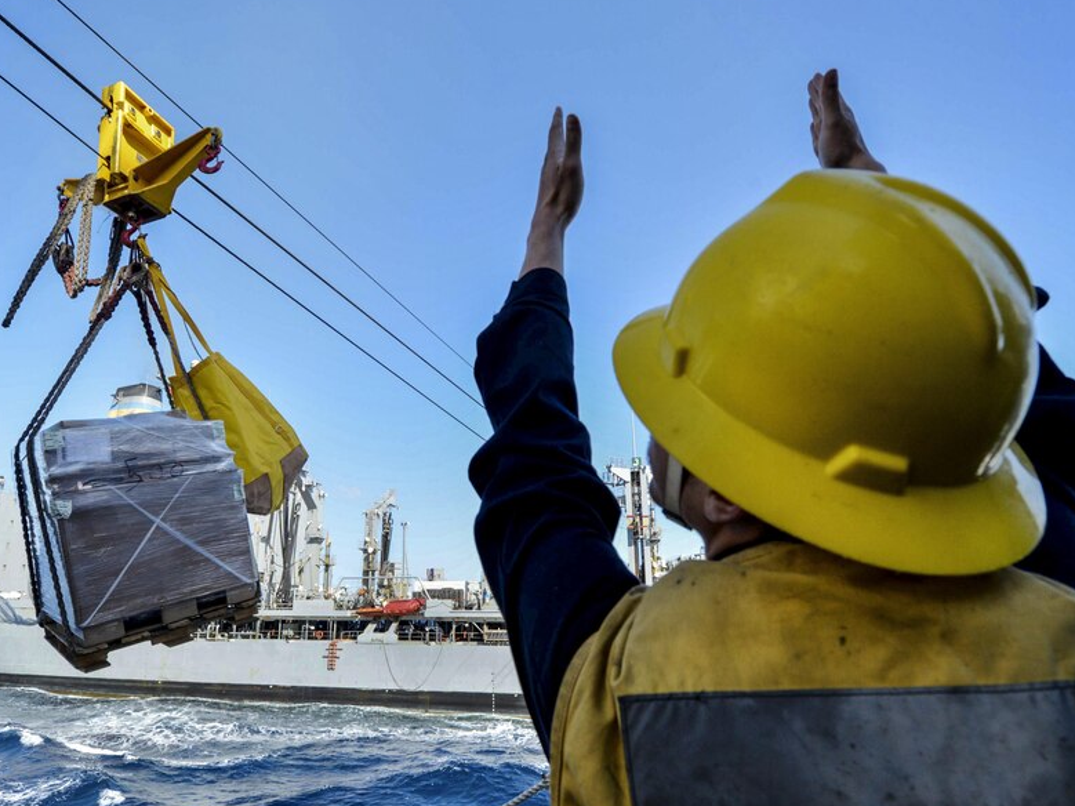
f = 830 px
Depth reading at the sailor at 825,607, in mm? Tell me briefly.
Estimated at 510 mm.
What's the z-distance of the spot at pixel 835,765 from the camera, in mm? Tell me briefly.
About 488 mm from the camera.
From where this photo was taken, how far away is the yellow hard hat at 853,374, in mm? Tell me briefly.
Somewhere near 524 mm.
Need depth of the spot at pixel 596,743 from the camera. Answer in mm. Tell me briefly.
Roughly 519 mm from the viewpoint.
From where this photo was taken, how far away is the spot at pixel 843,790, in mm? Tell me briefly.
487 mm from the camera.
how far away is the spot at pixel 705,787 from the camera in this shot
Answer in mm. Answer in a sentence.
Its depth is about 499 mm.
